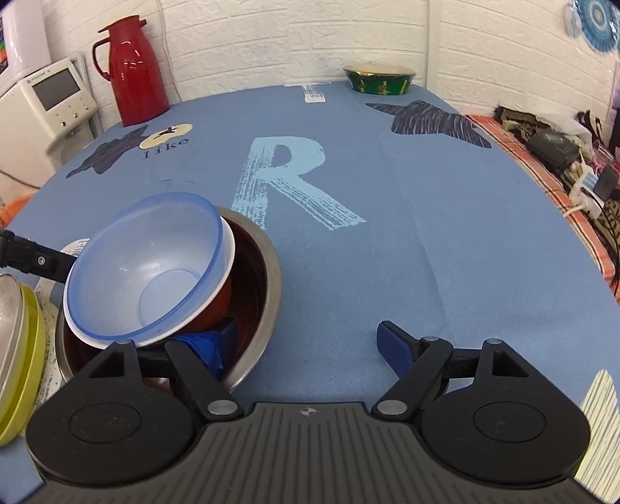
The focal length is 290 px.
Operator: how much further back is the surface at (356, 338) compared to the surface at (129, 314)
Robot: 31 millimetres
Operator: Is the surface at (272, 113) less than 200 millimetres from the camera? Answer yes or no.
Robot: No
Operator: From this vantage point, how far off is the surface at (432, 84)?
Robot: 631 millimetres
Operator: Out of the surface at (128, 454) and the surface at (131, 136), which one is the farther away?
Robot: The surface at (131, 136)
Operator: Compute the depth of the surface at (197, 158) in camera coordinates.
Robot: 360 millimetres
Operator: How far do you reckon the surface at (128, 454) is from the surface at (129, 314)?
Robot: 119 millimetres
